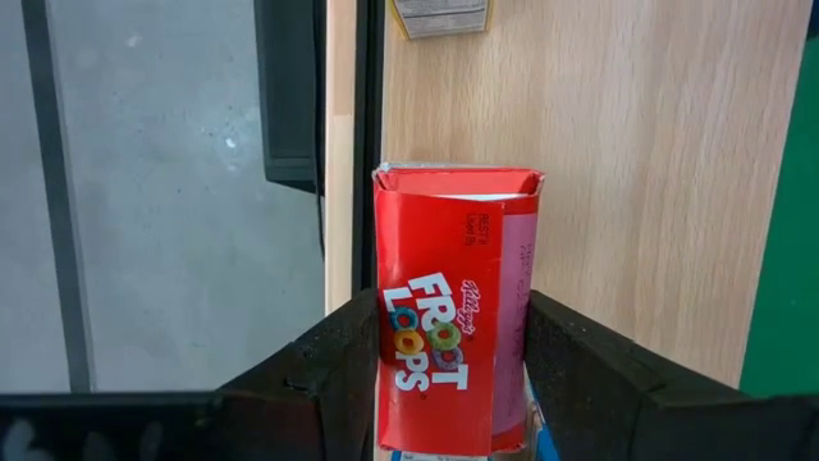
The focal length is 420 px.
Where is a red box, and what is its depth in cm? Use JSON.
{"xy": [456, 213], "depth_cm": 9.0}
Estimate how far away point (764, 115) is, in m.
0.193
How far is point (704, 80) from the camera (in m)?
0.193
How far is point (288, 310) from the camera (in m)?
1.170
